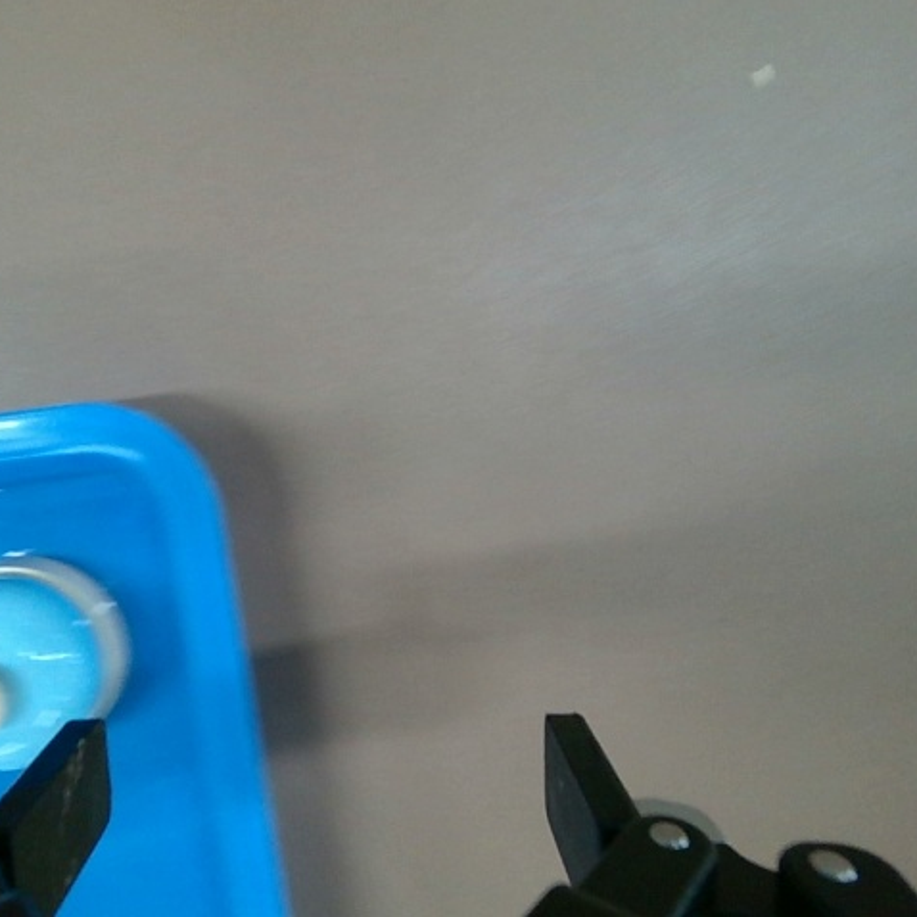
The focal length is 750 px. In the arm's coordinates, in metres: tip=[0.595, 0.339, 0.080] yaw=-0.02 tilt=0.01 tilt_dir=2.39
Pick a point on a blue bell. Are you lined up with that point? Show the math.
Blue bell: pixel (6, 658)
Going straight down, the gripper lands at: (342, 611)
Gap right in the image ~ -0.095 m
Gap up in the image ~ -0.002 m
Image right, in the arm's axes = (cos(yaw), sin(yaw)) = (cos(-0.02), sin(-0.02)) = (1.000, -0.020)
Image up, in the arm's axes = (-sin(yaw), cos(yaw)) = (0.020, 1.000)
Move = gap right * image right + gap up * image up = -0.095 * (1.000, -0.020) + (-0.002) * (0.020, 1.000) = (-0.095, 0.000) m
Target = tip + move = (0.595, 0.339) + (-0.095, 0.000) = (0.500, 0.339) m
Distance to move = sqrt((-0.095)**2 + 0.000**2) = 0.095 m
Lined up (within 0.02 m)? 0.095 >= 0.02, so no
